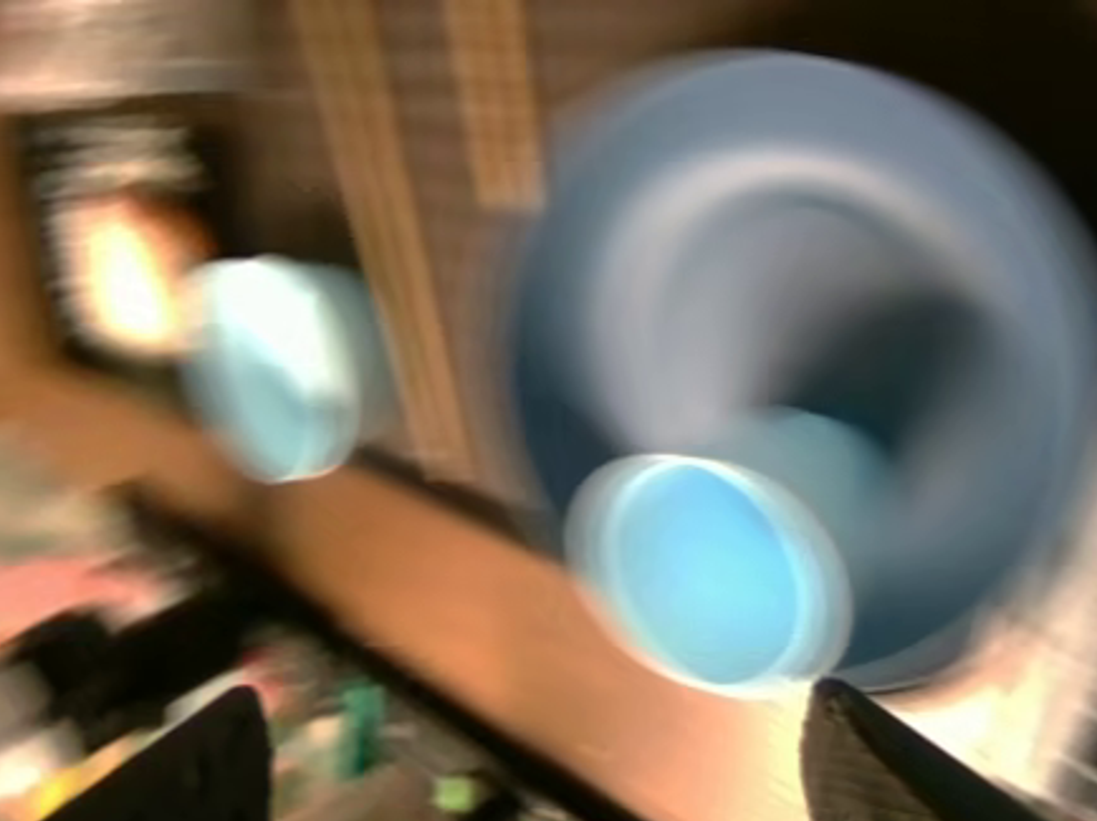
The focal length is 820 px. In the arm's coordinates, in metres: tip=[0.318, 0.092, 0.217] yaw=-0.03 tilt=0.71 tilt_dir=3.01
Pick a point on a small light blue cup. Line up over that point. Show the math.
Small light blue cup: at (719, 534)
Going straight down, the gripper lands at: (985, 375)
Error right in the image ≈ -0.055 m
Error up in the image ≈ -0.051 m
Image right, in the arm's axes = (cos(yaw), sin(yaw)) = (cos(-0.03), sin(-0.03)) = (1.000, -0.030)
Image up, in the arm's axes = (-sin(yaw), cos(yaw)) = (0.030, 1.000)
Move = error right × image right + error up × image up = -0.055 × (1.000, -0.030) + (-0.051) × (0.030, 1.000) = (-0.057, -0.049) m
New position = tip + move = (0.318, 0.092) + (-0.057, -0.049) = (0.261, 0.043) m
Length of the move = √((-0.057)² + (-0.049)²) = 0.075 m
Lined up before moving (within 0.02 m)? 0.075 ≥ 0.02, so no
